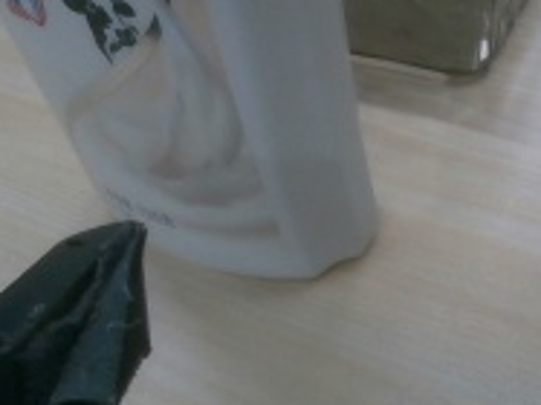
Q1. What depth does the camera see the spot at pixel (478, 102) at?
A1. approximately 23.3 centimeters

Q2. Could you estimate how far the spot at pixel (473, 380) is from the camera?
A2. approximately 16.1 centimeters

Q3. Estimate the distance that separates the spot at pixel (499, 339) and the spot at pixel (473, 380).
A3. approximately 1.5 centimeters

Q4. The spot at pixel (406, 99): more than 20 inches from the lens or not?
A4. no

